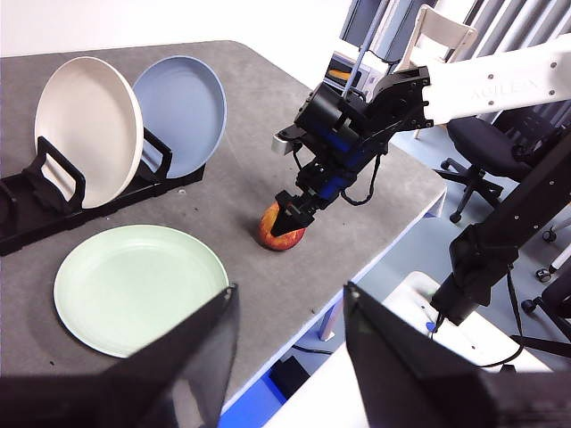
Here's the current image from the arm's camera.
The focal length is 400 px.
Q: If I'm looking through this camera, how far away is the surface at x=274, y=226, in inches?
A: Roughly 23.5in
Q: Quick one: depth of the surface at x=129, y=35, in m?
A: Roughly 0.984m
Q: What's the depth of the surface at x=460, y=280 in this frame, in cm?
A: Roughly 59.1cm
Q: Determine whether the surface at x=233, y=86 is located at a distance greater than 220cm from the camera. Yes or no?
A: No
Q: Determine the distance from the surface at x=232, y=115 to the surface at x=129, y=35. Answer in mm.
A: Roughly 344mm
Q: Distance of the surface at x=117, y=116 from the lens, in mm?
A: Roughly 542mm
